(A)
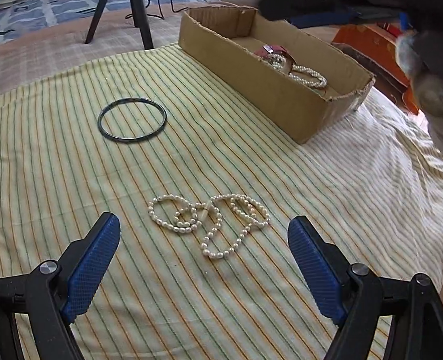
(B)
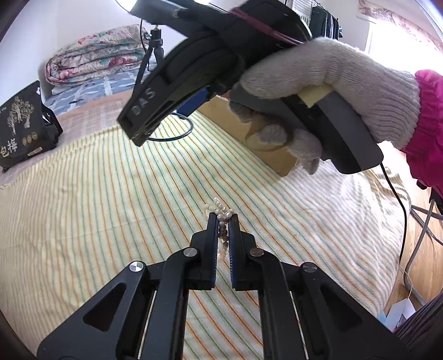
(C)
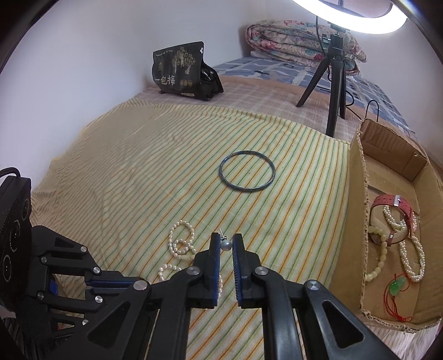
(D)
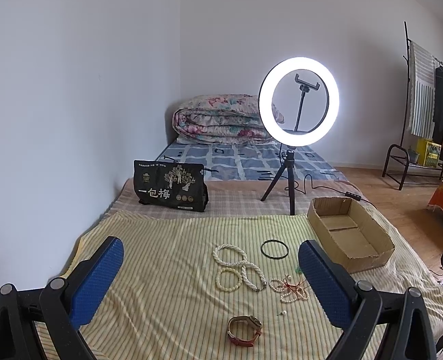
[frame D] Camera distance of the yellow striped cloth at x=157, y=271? Close to 41.2 cm.
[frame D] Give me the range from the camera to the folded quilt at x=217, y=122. Around 136.1 cm.
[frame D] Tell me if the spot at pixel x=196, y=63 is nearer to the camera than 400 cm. yes
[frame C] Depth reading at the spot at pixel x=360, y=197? I'd estimate 11.2 cm.
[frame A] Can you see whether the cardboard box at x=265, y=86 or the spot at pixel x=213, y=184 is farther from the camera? The cardboard box at x=265, y=86 is the farther one.
